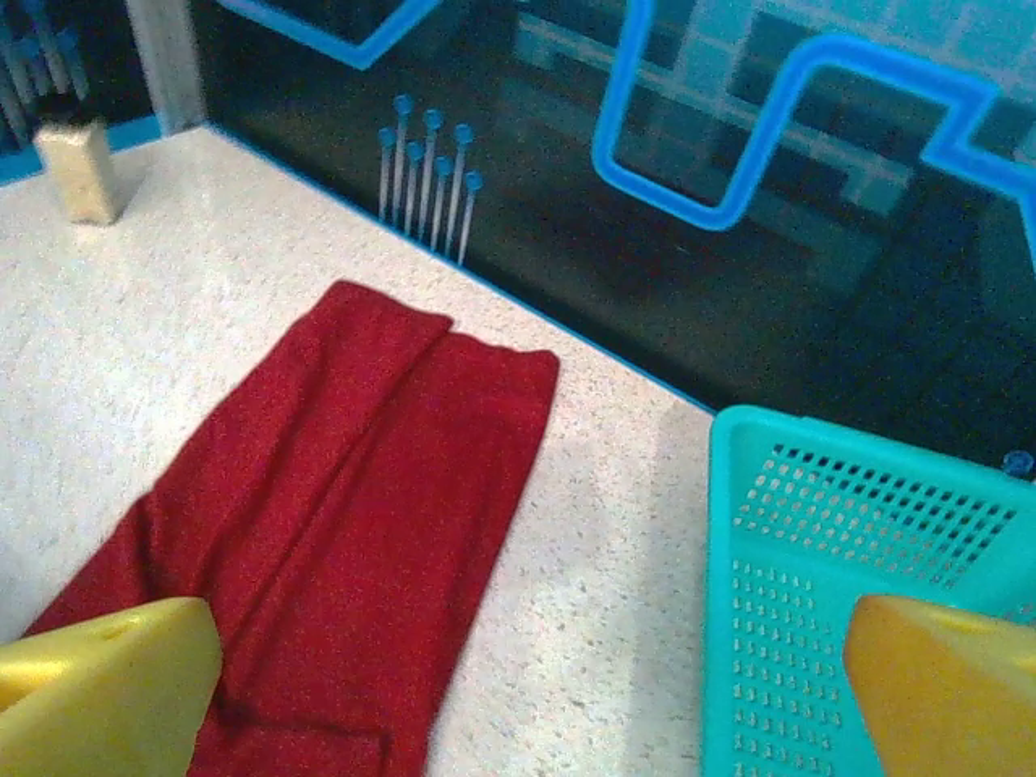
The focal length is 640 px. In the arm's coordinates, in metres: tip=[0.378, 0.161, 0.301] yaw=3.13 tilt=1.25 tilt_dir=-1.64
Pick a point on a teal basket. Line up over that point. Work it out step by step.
Teal basket: at (842, 501)
Where the gripper would land: below the image
Offset right in the image ≈ 0.262 m
Offset up in the image ≈ 0.214 m
Image right, in the arm's axes = (cos(yaw), sin(yaw)) = (cos(3.13), sin(3.13)) = (-1.000, 0.012)
Image up, in the arm's axes = (-sin(yaw), cos(yaw)) = (-0.012, -1.000)
Move = offset right × image right + offset up × image up = 0.262 × (-1.000, 0.012) + 0.214 × (-0.012, -1.000) = (-0.265, -0.211) m
Target = tip + move = (0.378, 0.161) + (-0.265, -0.211) = (0.113, -0.050) m
Length of the move = √((-0.265)² + (-0.211)²) = 0.339 m
Lined up already (within 0.02 m)? 0.339 ≥ 0.02, so no
